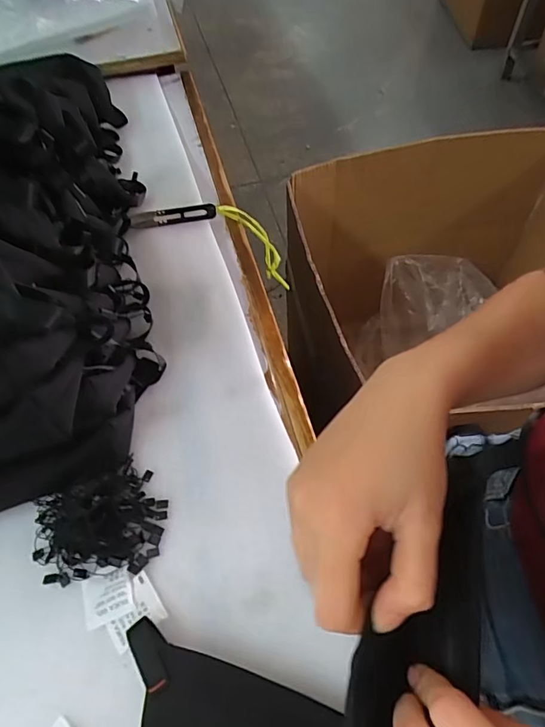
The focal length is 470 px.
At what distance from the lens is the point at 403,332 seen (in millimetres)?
1204

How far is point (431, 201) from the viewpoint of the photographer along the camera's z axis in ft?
3.409

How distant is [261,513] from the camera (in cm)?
39.8

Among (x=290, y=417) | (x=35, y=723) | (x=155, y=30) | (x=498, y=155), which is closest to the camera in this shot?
(x=35, y=723)

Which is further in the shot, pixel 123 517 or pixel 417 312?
pixel 417 312

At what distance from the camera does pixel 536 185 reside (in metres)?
1.052

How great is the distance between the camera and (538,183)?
105.1 cm

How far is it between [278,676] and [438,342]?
0.254 metres

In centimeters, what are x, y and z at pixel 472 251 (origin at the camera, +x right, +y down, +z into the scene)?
(49.6, -27.7, 117.0)

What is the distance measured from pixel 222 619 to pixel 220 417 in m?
0.169

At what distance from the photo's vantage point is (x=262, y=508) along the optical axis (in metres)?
0.400

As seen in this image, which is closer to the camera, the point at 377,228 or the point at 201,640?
the point at 201,640

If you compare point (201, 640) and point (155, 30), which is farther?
point (155, 30)

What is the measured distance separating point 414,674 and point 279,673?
0.141 m

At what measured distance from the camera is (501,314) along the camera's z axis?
1.049 ft

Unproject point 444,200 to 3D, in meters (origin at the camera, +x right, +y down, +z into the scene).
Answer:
(0.381, -0.361, 1.048)

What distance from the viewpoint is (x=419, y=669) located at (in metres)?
0.223

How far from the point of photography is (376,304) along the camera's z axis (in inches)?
48.25

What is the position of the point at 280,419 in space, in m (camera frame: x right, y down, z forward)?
(0.008, 0.053, 0.441)

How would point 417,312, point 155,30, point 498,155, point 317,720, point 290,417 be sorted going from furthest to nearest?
point 417,312
point 498,155
point 155,30
point 290,417
point 317,720

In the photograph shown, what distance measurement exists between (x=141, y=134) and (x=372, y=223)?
0.563m

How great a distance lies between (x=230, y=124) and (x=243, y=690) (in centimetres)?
176.2

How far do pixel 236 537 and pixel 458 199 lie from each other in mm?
945
